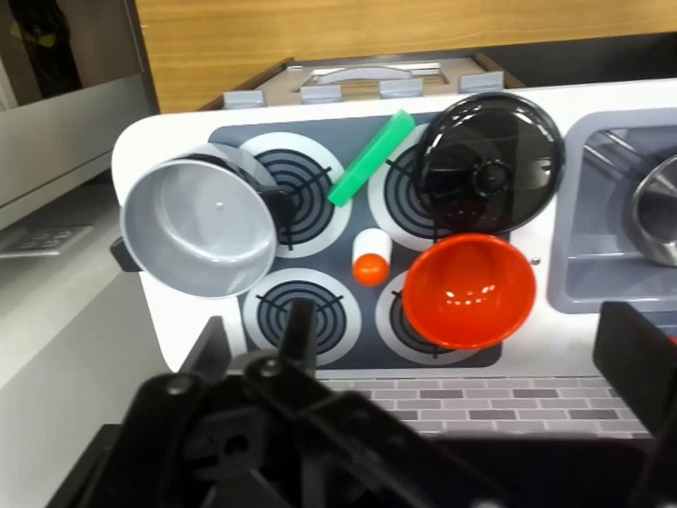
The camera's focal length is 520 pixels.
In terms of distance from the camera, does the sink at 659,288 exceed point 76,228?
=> no
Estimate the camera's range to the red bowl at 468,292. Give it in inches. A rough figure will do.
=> 18
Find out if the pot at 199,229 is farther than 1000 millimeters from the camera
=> no
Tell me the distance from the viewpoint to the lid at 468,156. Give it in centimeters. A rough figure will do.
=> 42
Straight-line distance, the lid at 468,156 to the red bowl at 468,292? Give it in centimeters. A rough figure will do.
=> 12
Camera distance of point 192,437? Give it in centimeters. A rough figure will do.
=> 10
